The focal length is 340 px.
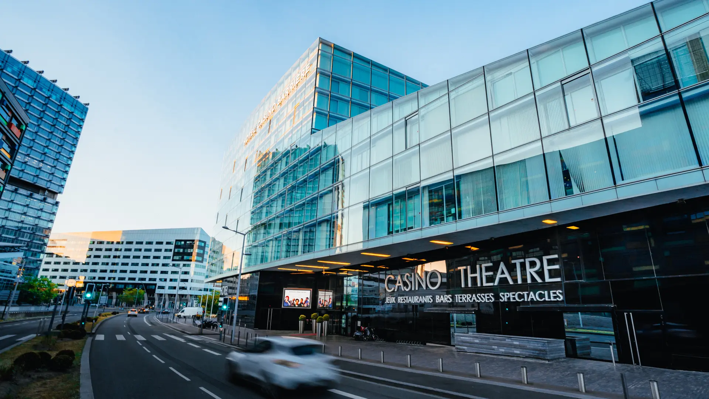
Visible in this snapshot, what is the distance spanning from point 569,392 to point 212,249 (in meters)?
66.9

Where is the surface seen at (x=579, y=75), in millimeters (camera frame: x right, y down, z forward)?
(11176, -6162, 17109)

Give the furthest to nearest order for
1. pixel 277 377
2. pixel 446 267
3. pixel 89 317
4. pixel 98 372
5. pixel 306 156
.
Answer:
pixel 89 317 > pixel 306 156 > pixel 446 267 > pixel 98 372 > pixel 277 377

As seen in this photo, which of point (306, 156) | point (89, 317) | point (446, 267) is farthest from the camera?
point (89, 317)

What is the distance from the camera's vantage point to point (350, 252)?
2800 cm

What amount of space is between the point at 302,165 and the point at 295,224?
6.74m

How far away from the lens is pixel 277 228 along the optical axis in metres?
40.0

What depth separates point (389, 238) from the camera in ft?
79.6

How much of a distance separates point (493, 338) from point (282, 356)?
16427 mm

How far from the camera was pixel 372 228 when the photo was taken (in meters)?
26.0

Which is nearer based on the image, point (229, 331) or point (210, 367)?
point (210, 367)

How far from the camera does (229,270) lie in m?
52.3

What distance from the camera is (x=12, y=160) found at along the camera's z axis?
60.1 metres

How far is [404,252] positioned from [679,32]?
19762 millimetres

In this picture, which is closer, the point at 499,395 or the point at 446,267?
the point at 499,395

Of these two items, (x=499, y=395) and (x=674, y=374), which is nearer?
(x=499, y=395)

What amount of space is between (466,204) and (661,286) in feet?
31.1

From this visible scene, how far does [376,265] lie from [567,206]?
19.7 meters

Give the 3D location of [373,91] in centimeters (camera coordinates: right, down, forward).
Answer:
(270, -1507, 4784)

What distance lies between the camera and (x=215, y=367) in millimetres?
15438

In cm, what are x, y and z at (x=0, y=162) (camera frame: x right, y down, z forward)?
(-5711, -599, 5556)

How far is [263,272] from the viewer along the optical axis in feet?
139

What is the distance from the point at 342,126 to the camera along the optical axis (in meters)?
32.5
